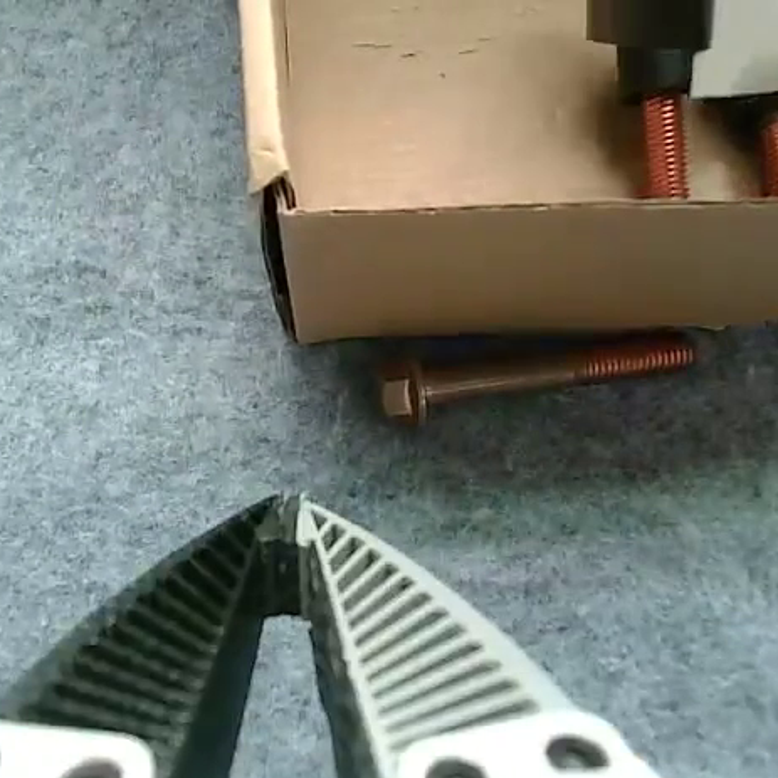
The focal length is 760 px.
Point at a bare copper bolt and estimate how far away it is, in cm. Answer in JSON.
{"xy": [412, 387], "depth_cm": 14.7}
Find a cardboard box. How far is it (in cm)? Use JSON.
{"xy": [446, 150], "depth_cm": 17.4}
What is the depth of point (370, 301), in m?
0.141
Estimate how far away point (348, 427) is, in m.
0.159
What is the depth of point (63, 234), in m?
0.170
